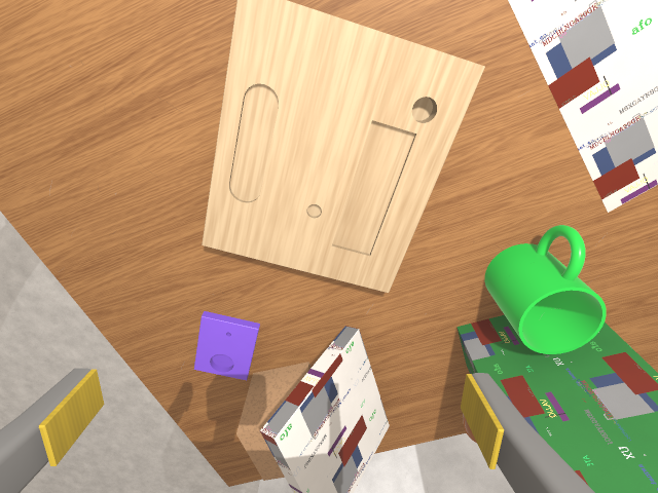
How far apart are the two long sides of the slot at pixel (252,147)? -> 2.9 cm
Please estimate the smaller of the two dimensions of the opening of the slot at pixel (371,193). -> 3.9 cm
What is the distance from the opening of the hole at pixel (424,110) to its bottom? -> 1.5 cm
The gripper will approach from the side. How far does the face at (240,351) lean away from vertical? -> 90°
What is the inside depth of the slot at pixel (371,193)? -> 0.5 cm
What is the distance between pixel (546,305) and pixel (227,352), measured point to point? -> 34.8 cm
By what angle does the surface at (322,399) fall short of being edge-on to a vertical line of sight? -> 34°
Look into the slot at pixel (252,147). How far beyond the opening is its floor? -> 0.4 cm
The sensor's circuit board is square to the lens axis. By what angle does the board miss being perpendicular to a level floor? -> 64°
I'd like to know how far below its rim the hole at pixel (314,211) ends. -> 0.4 cm
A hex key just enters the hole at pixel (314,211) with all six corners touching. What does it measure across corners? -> 1.4 cm
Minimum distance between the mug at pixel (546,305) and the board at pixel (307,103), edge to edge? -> 9.3 cm
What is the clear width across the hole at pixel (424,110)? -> 2.0 cm
